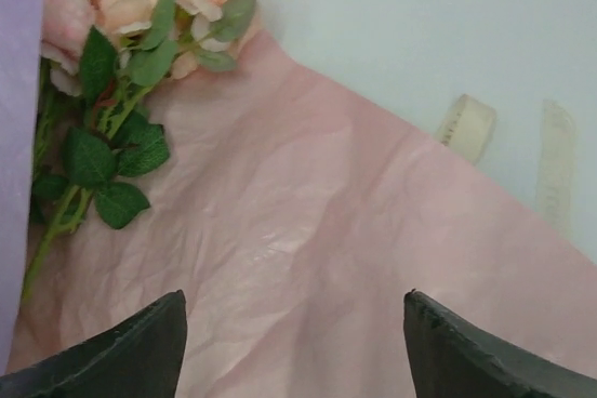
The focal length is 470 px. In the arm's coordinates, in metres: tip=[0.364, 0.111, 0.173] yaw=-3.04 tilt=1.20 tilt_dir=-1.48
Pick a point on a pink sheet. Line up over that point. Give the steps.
Pink sheet: at (321, 213)
Going straight down, the gripper lands at: (292, 342)
Offset right in the picture ≈ 0.017 m
Offset up in the picture ≈ 0.077 m
Picture right, in the arm's axes = (cos(yaw), sin(yaw)) = (cos(-3.04), sin(-3.04)) = (-0.995, -0.101)
Picture up, in the arm's axes = (-sin(yaw), cos(yaw)) = (0.101, -0.995)
Move = offset right * picture right + offset up * picture up = 0.017 * (-0.995, -0.101) + 0.077 * (0.101, -0.995) = (-0.009, -0.078) m
Goal = tip + move = (0.364, 0.111) + (-0.009, -0.078) = (0.355, 0.033) m
Distance to move = sqrt((-0.009)^2 + (-0.078)^2) = 0.079 m
Lined up already (within 0.02 m)? 0.079 >= 0.02, so no
